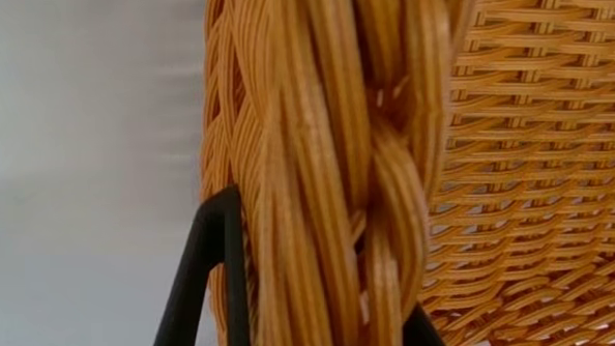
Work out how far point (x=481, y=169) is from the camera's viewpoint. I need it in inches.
That's 7.3 inches.
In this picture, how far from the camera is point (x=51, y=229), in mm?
It's roughly 154 millimetres from the lens.
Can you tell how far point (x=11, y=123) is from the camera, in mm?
The depth is 140 millimetres.
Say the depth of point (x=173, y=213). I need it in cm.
16.9 centimetres from the camera.
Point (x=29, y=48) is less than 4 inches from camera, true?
Nope.
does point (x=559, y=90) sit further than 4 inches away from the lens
Yep.
